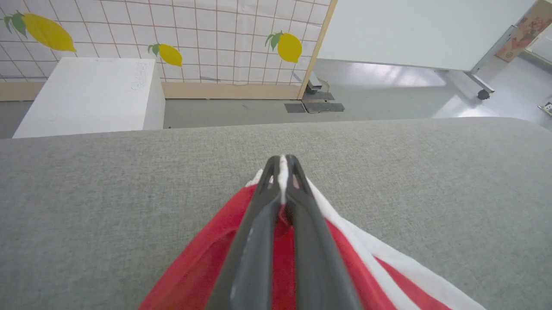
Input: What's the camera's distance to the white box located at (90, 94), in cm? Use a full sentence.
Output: Relative to the camera, the white box located at (90, 94) sits at a depth of 45.2cm.
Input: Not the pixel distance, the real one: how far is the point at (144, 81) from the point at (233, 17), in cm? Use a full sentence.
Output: Taking depth into account, the point at (144, 81) and the point at (233, 17) are 26.8cm apart.
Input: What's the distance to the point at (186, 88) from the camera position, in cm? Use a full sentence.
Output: The distance between the lens and the point at (186, 88) is 66.0cm.
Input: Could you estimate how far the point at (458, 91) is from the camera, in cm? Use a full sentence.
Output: In this image, the depth of the point at (458, 91) is roughly 114.2cm.
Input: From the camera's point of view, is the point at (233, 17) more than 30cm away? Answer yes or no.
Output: Yes
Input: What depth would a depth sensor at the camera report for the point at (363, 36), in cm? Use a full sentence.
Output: The distance from the camera to the point at (363, 36) is 85.6cm.
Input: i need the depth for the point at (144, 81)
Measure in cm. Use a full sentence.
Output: The z-distance from the camera to the point at (144, 81) is 50.7cm.
